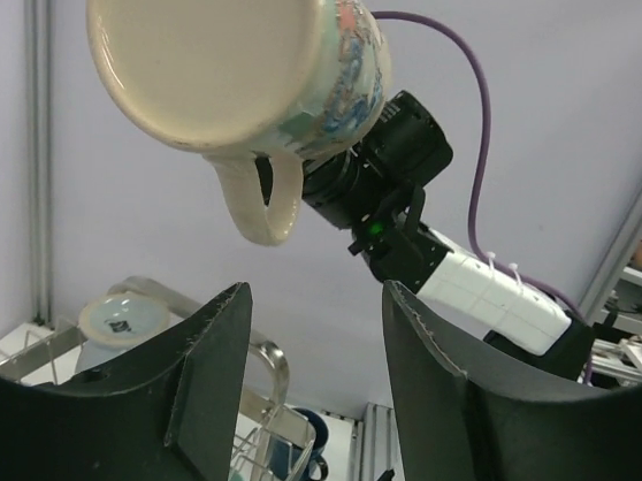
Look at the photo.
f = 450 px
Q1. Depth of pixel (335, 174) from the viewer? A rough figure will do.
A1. Maybe 333mm.

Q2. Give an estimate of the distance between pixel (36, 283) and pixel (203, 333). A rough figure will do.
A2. Around 1010mm, point to point.

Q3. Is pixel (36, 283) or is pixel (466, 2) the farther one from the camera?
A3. I think pixel (36, 283).

